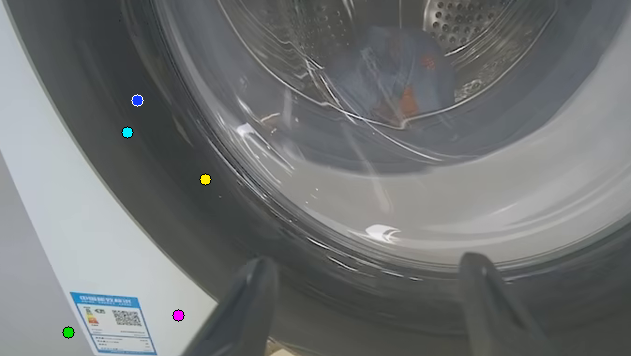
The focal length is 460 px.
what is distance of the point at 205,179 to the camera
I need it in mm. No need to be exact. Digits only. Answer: 353
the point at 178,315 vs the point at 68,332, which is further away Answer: point at 68,332
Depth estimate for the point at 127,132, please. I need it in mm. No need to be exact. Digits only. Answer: 335
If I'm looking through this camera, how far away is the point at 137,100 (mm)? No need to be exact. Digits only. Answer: 330
